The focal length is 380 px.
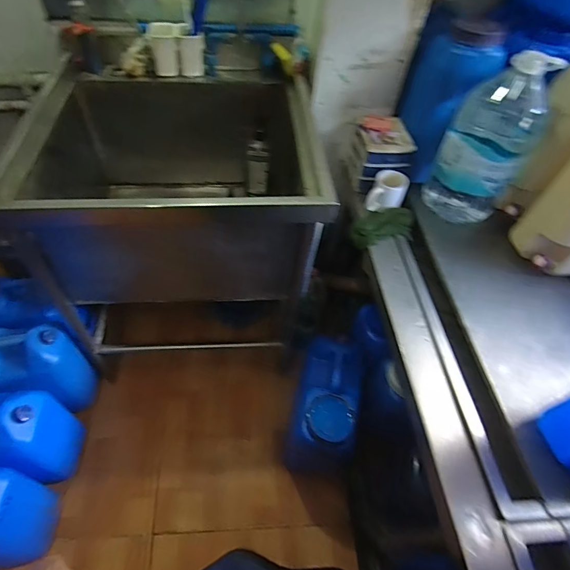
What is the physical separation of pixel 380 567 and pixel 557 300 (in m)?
0.968

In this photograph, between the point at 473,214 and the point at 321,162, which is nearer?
the point at 321,162

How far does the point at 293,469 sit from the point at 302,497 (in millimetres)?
89

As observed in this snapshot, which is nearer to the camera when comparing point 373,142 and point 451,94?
point 451,94

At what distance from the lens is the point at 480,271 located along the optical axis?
110.5 centimetres

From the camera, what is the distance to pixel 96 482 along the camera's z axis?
4.104 feet

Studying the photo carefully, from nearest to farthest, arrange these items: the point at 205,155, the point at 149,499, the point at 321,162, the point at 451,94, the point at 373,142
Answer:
1. the point at 321,162
2. the point at 451,94
3. the point at 373,142
4. the point at 149,499
5. the point at 205,155

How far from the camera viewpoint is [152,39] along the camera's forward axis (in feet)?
3.471

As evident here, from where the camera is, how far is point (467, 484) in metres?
0.748

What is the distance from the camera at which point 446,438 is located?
787mm

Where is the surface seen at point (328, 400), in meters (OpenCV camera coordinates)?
(0.113, 0.306, 1.053)

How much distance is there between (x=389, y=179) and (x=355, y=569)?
1.169 m

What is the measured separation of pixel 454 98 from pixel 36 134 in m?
1.047

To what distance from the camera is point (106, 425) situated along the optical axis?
134.1cm

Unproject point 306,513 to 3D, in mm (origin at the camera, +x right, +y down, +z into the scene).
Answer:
(67, 751, 1309)

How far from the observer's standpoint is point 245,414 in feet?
4.698

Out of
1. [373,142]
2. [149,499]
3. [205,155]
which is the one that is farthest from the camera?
[205,155]

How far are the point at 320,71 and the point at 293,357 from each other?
95.0 cm

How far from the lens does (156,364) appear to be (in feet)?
4.732

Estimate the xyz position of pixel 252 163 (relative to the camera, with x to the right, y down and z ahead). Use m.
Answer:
(-0.118, -0.429, 1.335)

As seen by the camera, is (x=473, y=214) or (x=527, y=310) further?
(x=473, y=214)

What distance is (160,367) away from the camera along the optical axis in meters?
1.446

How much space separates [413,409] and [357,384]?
0.235 metres
